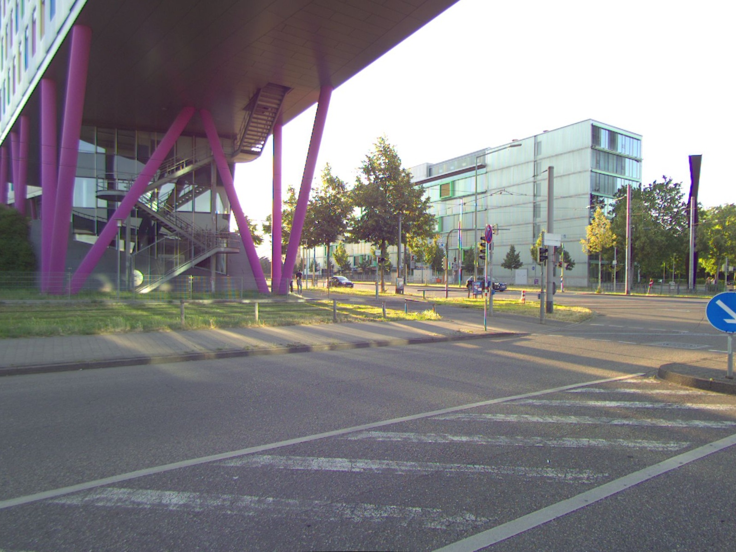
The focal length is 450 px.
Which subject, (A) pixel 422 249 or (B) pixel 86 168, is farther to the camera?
(A) pixel 422 249

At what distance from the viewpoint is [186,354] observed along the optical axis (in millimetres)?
8795

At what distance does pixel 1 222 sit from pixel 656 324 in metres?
37.9

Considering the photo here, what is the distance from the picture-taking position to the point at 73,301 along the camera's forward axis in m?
19.8

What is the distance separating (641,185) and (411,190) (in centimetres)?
5068

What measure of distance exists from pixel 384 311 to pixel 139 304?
11078mm

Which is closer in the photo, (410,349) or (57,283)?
(410,349)

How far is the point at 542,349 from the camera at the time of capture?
1023 centimetres

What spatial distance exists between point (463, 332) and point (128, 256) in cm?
2487

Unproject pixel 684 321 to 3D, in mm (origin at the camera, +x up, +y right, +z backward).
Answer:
(-1608, 11637, -16971)

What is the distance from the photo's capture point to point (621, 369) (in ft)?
25.8

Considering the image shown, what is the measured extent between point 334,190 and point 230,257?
15.6 meters

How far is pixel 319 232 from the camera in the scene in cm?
4713

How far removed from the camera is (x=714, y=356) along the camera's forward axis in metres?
8.41

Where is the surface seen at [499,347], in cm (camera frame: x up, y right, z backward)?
(-159, 302, -1050)

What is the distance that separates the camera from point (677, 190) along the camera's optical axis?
223 ft

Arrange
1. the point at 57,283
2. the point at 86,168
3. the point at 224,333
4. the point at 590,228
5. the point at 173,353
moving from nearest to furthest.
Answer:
the point at 173,353, the point at 224,333, the point at 57,283, the point at 86,168, the point at 590,228

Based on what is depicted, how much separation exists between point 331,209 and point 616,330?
3750 cm

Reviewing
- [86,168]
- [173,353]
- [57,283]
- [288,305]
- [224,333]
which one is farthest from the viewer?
[86,168]

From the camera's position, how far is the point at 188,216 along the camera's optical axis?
34.8 m

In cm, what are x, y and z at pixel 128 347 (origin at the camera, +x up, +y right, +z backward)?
(-138, -477, -889)

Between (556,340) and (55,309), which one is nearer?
(556,340)

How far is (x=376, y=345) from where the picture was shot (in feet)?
35.1
